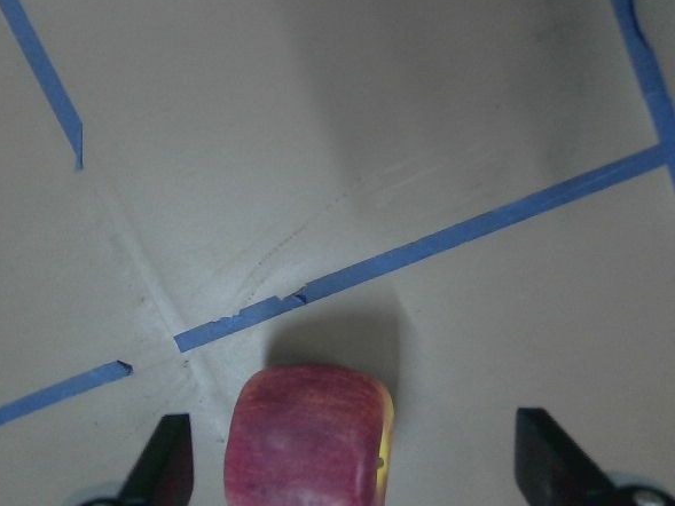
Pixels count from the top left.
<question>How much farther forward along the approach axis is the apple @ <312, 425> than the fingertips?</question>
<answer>2.2 in</answer>
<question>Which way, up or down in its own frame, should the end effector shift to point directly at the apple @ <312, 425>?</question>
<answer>down</answer>
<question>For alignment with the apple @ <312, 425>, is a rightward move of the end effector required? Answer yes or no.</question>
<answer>no</answer>
